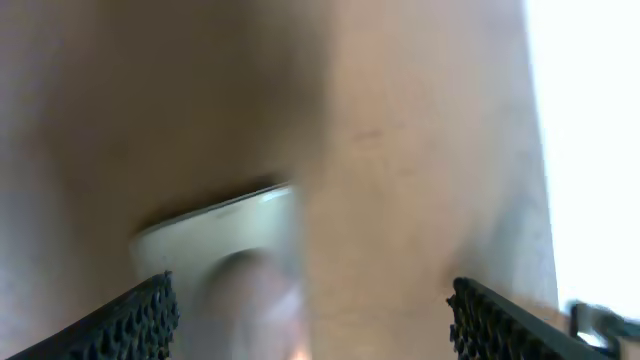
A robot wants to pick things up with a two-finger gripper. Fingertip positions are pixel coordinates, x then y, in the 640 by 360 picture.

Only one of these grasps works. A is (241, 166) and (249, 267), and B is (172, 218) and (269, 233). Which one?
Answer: A

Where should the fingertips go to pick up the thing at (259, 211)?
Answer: [[219, 179], [231, 268]]

